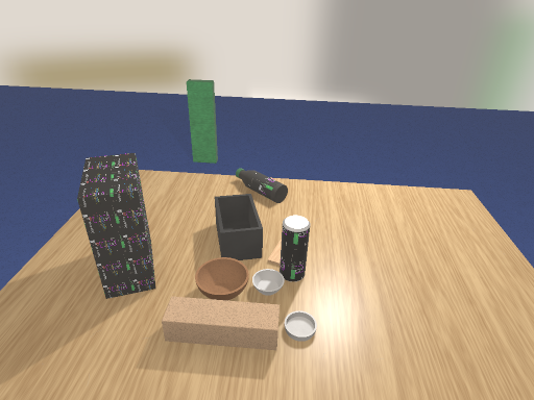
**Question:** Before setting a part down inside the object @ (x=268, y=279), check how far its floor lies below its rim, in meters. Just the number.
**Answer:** 0.017

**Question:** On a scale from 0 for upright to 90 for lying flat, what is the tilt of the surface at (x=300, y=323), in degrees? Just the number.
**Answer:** 89

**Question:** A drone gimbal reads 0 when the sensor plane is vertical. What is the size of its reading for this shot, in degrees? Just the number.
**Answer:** 31

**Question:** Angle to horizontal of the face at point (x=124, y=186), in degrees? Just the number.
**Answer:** 1

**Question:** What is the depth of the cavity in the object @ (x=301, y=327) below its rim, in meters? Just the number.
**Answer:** 0.010

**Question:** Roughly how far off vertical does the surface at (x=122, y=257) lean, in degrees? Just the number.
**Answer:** 0

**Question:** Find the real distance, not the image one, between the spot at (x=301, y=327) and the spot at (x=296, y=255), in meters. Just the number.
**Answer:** 0.132

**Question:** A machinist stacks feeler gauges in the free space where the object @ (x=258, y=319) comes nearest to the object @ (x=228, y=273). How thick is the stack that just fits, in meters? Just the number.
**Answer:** 0.015

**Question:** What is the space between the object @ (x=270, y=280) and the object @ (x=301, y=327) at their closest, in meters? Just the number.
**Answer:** 0.053

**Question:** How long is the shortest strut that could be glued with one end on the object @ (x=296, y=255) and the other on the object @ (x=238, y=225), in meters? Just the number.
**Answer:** 0.054

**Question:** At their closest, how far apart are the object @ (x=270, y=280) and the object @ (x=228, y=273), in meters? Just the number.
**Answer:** 0.013

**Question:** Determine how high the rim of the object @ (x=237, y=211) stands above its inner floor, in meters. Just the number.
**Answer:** 0.072

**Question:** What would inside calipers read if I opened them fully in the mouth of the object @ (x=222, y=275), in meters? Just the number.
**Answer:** 0.092

